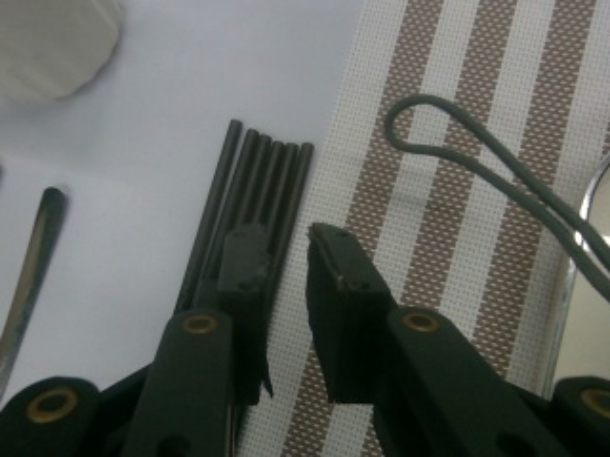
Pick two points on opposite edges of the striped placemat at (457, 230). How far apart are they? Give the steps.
True span ≈ 7.8 cm
Opposite edges: (309, 185), (558, 262)
Span in pixels = √((558 − 309)² + (262 − 185)²) = 261 px
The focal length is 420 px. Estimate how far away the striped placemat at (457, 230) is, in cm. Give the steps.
Distance = focal length × true span ÷ span in pixels = 420 × 7.8 ÷ 261 = 12.6 cm
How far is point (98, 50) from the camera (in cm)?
14.5
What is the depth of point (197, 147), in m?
0.15
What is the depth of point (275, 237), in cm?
13.5
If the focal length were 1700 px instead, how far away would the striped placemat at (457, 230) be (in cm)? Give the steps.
Distance = focal length × true span ÷ span in pixels = 1700 × 7.8 ÷ 261 = 50.8 cm
